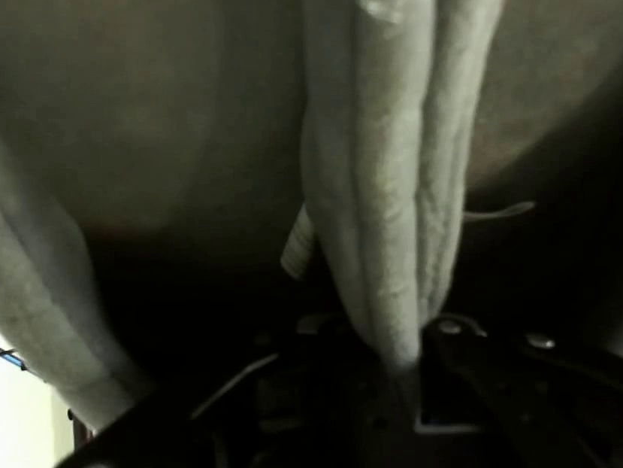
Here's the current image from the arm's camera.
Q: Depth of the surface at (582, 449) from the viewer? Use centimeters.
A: roughly 8.2 cm
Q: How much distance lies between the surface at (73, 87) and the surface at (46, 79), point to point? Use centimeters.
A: roughly 0.5 cm
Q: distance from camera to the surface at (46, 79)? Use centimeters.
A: roughly 9.8 cm
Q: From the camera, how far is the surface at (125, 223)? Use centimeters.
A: roughly 12.4 cm
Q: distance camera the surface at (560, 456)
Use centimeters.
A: roughly 8.1 cm
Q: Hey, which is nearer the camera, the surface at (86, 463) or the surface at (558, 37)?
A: the surface at (86, 463)
